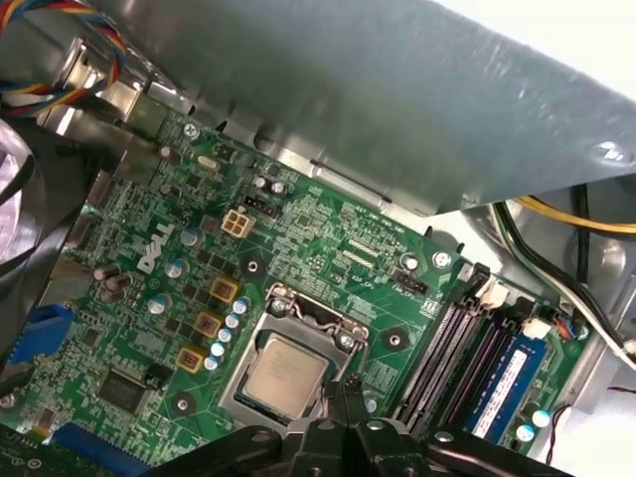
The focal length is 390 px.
how far away is the spot at <230, 235> from the camera in this shot Answer: about 188 mm
how far away is the cpu at <285, 371> from the camera in this shot Answer: about 181 mm
how far away is the motherboard at <299, 229> from the camera in this shot Answer: about 187 mm
how far away is the spot at <23, 172> from the camera in this shot Answer: about 118 mm
how far away is the spot at <611, 454> from the camera in this shot Answer: about 193 mm
how far away is the spot at <179, 81> from the camera in this shot Answer: about 170 mm
I need to know if the spot at <403, 212> is closer than 81 mm to the camera. Answer: no
